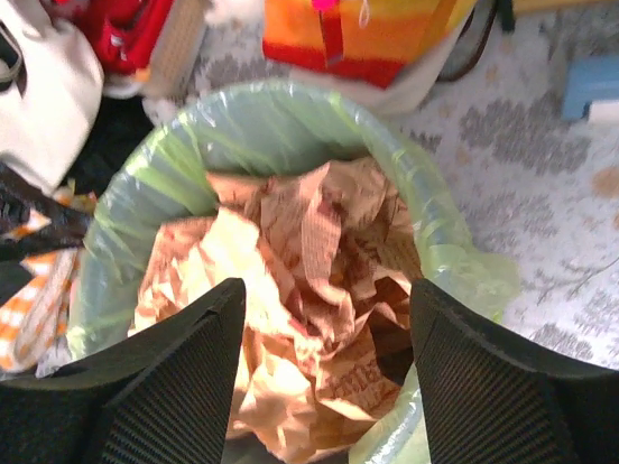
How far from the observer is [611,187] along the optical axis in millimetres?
395

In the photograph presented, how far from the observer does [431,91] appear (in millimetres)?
495

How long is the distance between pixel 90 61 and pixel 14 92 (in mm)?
180

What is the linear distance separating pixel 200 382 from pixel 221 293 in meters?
0.033

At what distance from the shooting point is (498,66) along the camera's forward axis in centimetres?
46.4

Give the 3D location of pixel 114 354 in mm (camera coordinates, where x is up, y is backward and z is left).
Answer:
(-24, -85, 38)

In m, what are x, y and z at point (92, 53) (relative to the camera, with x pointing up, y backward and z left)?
(0.234, -0.572, 0.283)

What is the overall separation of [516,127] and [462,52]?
107mm

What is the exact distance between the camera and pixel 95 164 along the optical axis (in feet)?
2.141

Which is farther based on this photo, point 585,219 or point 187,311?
point 585,219

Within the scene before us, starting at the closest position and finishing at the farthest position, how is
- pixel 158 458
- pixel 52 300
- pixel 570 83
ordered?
pixel 158 458, pixel 570 83, pixel 52 300

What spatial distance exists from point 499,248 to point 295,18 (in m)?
0.365

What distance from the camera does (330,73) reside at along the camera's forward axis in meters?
0.507

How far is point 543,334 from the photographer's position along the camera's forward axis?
1.322 ft

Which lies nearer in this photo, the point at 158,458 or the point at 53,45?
the point at 158,458

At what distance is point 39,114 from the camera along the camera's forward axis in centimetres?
65.0

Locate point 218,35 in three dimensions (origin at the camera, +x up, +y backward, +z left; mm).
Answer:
(300, -665, 139)

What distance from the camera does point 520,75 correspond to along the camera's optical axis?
45.1cm

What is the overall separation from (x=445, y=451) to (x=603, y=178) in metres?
0.402

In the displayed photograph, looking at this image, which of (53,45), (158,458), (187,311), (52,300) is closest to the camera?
(158,458)

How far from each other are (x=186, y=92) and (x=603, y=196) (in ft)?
1.867

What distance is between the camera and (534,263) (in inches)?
16.40

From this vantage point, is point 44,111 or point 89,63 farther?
point 44,111
